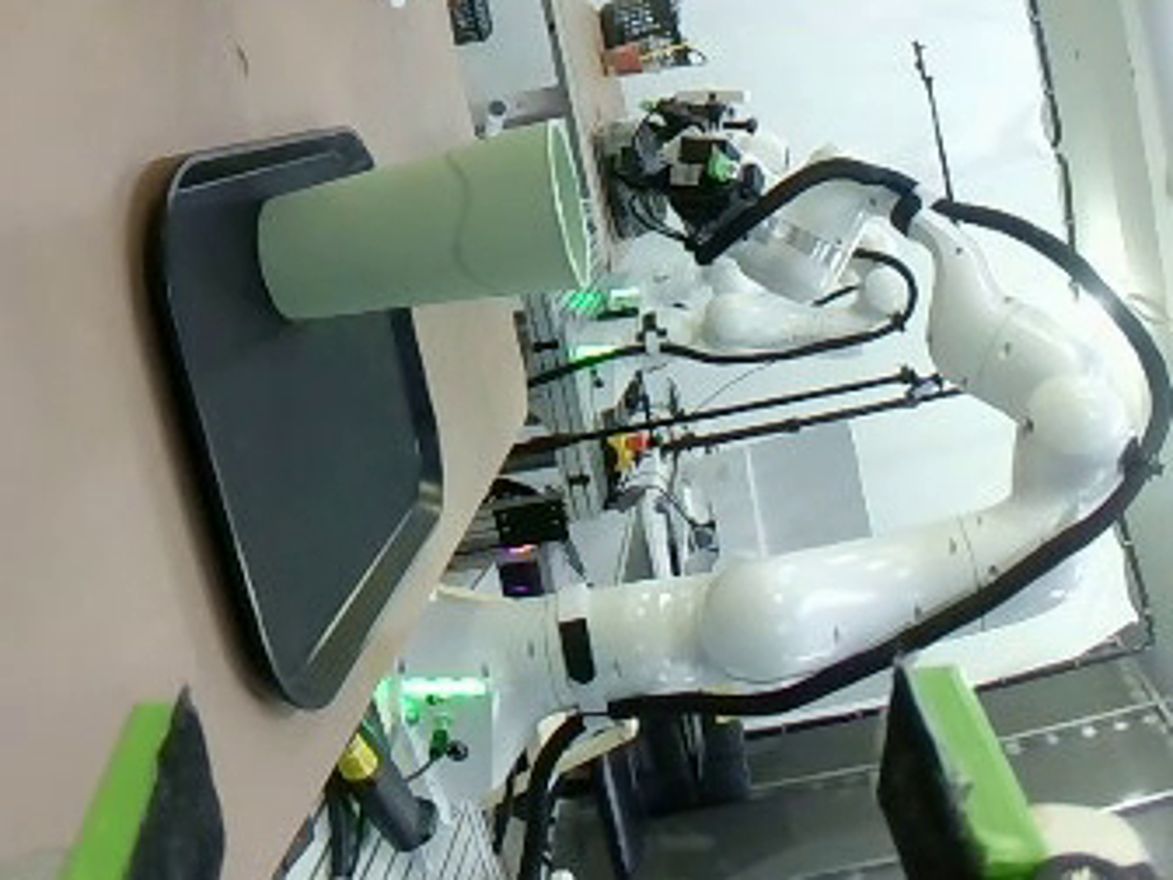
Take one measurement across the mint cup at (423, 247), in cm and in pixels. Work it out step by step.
Actual span ≈ 6.9 cm
Opposite edges: (413, 162), (430, 300)
Apparent span = √((430 - 413)² + (300 - 162)²) = 139 px
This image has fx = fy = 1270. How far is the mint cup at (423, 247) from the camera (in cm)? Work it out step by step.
Depth = focal length × actual span / apparent span = 1270 × 6.9 / 139 = 63.0 cm
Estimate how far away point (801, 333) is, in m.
2.50
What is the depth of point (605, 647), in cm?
108.1
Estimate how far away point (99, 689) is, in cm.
40.8
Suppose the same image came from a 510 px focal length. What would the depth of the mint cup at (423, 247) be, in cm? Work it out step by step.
Depth = focal length × actual span / apparent span = 510 × 6.9 / 139 = 25.3 cm
